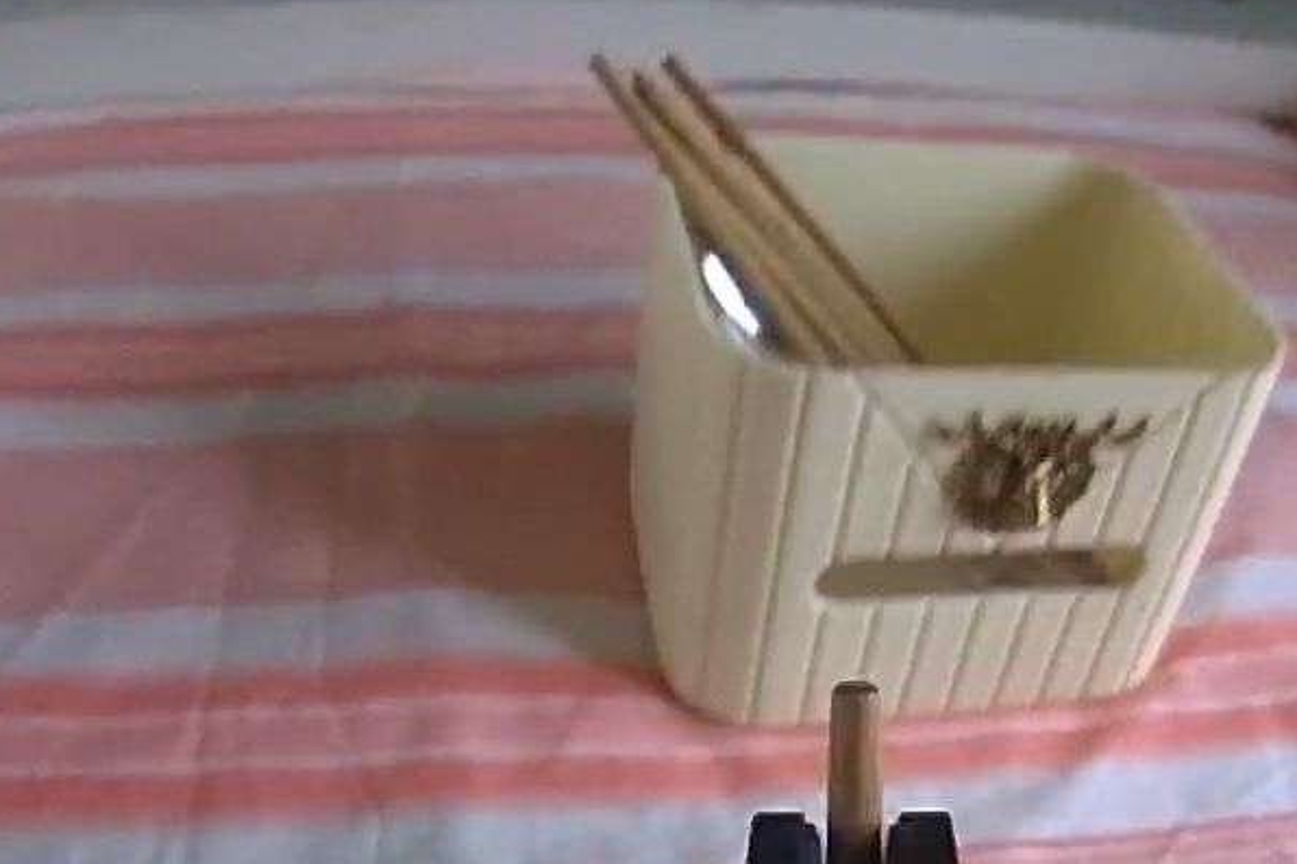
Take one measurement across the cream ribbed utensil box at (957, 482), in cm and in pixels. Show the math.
Actual size ~ 18.0 cm
Edges: (957, 144), (957, 710)
Apparent size = 710 - 144 = 566 px
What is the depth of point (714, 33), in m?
0.701
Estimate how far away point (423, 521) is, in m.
0.423
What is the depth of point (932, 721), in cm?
39.8
